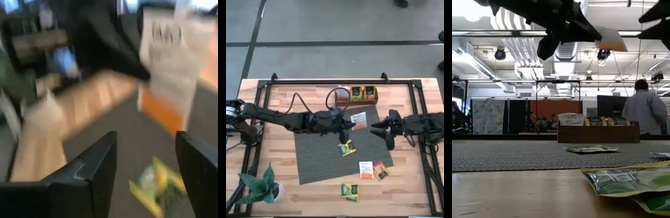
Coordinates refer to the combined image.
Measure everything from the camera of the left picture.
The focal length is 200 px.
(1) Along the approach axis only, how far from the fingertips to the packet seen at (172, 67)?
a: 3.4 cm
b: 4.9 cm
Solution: b
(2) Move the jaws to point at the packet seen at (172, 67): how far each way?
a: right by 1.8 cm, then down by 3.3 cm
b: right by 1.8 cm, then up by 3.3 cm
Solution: b
